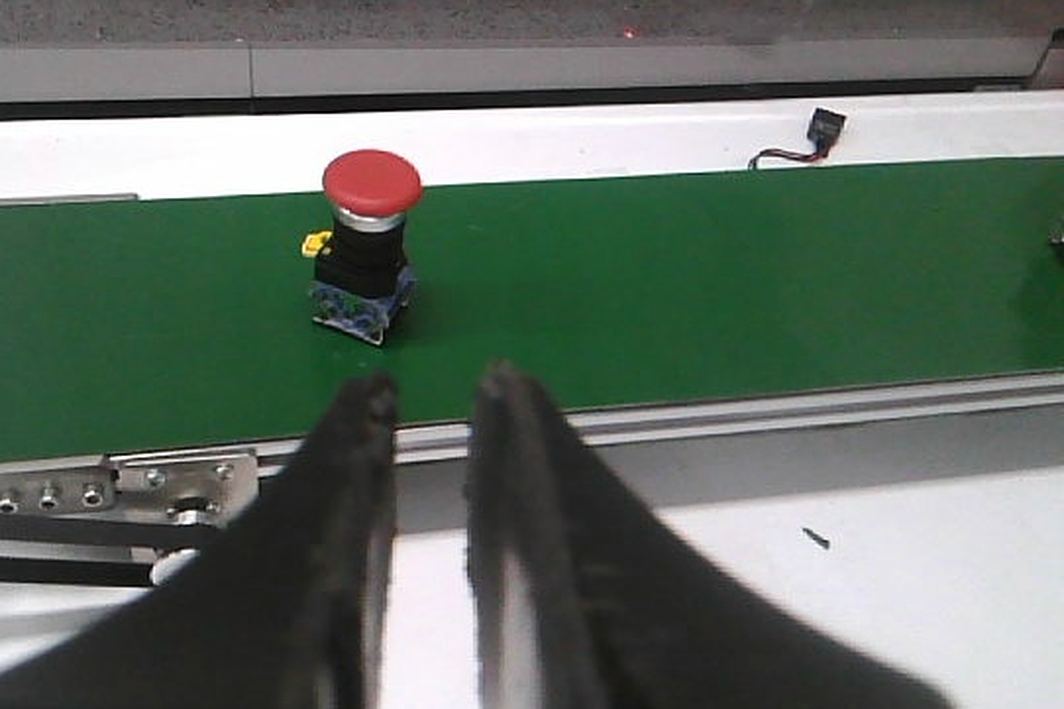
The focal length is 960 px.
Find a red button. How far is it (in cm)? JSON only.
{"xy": [377, 183], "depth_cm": 37.7}
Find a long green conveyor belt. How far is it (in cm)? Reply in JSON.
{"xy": [106, 328], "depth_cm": 40.0}
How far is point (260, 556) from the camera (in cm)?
7.2
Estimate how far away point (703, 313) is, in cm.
43.1
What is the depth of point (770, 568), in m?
0.42
